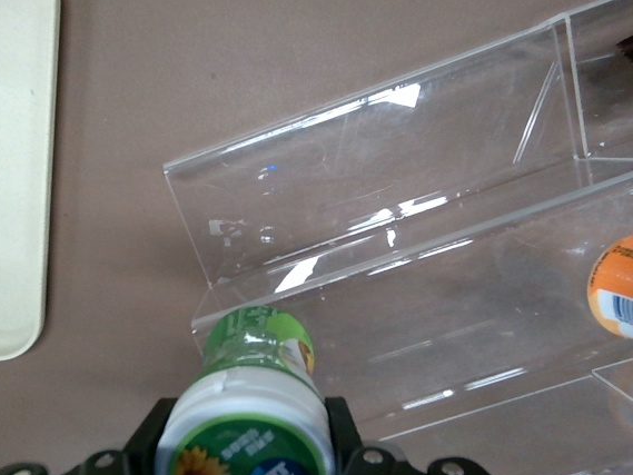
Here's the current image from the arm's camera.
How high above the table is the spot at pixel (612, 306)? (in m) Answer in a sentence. Its height is 0.100 metres.
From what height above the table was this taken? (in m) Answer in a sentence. It's 0.282 metres up.
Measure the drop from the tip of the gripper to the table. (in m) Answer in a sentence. The tips are 0.141 metres up.
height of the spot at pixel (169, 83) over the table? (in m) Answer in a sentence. It's 0.000 metres up.
